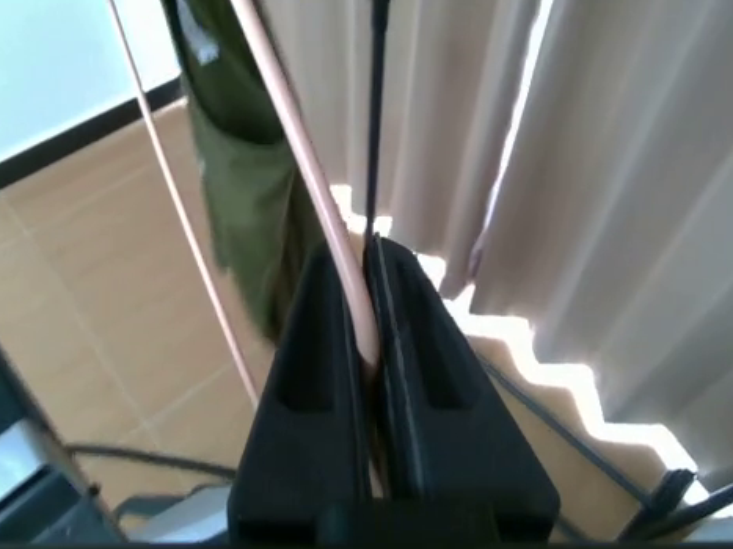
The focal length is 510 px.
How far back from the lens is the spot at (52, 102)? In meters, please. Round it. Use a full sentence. Relative to the camera, the spot at (52, 102) sits at a depth of 1.62 m.
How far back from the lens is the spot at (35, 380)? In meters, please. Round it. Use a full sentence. Relative to the camera, the spot at (35, 380) sits at a depth of 1.23 m.
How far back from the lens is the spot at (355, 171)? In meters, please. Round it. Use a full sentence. Relative to the camera, the spot at (355, 171) sits at a depth of 1.24 m.
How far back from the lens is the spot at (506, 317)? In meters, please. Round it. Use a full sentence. Relative to the camera, the spot at (506, 317) sits at a depth of 1.21 m.
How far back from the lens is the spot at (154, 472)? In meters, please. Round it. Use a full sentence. Relative to the camera, the spot at (154, 472) sits at a depth of 1.09 m.
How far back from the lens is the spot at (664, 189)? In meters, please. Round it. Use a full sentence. Relative to the camera, the spot at (664, 189) sits at a depth of 0.73 m.
